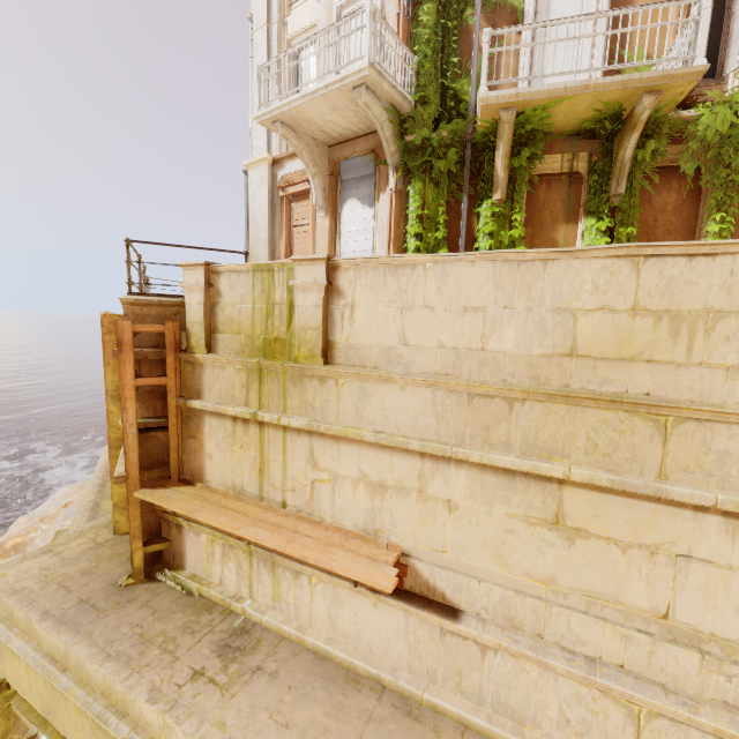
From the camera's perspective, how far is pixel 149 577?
267 inches

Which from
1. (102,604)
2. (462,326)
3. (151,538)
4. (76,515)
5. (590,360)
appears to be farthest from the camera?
(76,515)

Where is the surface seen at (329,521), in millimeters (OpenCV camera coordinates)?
(-598, 2278, 5543)

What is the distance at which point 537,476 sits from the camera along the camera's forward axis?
420cm

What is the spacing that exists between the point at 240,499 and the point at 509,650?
4.36 m

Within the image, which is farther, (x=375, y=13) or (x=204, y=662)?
(x=375, y=13)

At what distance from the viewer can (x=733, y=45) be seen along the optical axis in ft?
24.4

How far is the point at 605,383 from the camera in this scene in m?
3.92

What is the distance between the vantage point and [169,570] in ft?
22.2

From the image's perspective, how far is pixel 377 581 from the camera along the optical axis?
437cm

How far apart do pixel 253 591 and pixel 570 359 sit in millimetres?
5939

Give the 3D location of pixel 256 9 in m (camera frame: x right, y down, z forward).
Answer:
(-3.48, -11.12, 11.42)

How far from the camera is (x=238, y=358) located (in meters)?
5.98

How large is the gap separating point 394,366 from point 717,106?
325 inches

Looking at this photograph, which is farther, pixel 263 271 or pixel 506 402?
pixel 263 271

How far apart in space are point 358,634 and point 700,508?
4.46 m

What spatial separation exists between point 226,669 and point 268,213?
1142 cm

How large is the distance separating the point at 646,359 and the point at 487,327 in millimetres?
1585

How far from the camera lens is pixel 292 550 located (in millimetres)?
4898

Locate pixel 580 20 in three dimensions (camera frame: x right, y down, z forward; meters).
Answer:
(3.66, -6.06, 6.41)

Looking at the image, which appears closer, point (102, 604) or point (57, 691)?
point (57, 691)

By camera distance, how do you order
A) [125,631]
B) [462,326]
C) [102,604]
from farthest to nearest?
[102,604] > [125,631] > [462,326]

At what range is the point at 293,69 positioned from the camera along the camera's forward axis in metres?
11.4
